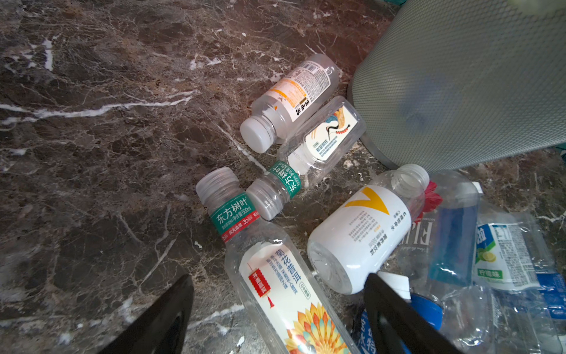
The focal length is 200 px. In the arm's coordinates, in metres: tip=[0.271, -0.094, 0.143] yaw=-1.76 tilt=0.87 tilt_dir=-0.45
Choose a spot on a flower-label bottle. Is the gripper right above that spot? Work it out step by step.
Flower-label bottle: at (290, 294)
Spot straight below the gripper: (248, 272)
Error right in the image ≈ 0.034 m
Error up in the image ≈ -0.016 m
Image right, in the arm's axes = (cos(yaw), sin(yaw)) = (cos(-1.76), sin(-1.76)) = (-0.188, -0.982)
Image up, in the arm's axes = (-sin(yaw), cos(yaw)) = (0.982, -0.188)
Move = error right * image right + error up * image up = 0.034 * (-0.188, -0.982) + (-0.016) * (0.982, -0.188) = (-0.022, -0.030) m
Target = tip + move = (0.271, -0.094) + (-0.022, -0.030) = (0.249, -0.124) m
Length of the move = sqrt((-0.022)^2 + (-0.030)^2) = 0.037 m
Lined up (within 0.02 m)? 0.037 >= 0.02, so no
